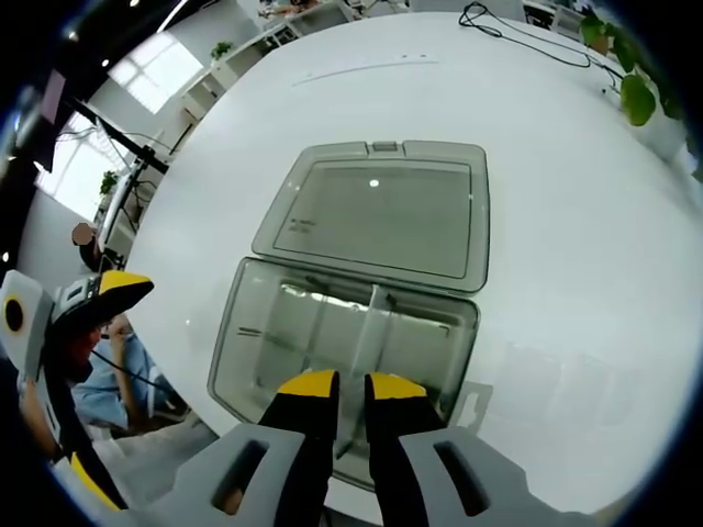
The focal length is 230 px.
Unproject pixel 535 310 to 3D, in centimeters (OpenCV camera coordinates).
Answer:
(12.4, 2.8, 12.0)

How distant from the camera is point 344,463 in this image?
128 mm

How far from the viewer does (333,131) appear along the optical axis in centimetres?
24.2

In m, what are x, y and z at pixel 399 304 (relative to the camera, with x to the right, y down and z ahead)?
(0.031, 0.024, 0.151)

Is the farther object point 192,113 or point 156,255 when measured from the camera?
point 192,113

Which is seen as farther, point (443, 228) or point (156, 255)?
point (156, 255)

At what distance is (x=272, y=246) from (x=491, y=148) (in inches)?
8.33

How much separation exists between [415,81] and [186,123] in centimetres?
508.5

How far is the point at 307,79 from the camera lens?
0.34m

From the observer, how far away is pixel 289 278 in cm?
18.3

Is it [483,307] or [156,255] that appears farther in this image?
[156,255]

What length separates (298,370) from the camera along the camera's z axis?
16.5cm

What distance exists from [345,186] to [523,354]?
181 millimetres

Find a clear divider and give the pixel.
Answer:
[365,331]

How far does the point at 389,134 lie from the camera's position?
8.28 inches

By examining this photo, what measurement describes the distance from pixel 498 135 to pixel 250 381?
326mm

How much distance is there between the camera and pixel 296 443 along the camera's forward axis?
53 mm

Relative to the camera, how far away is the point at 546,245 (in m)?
0.13
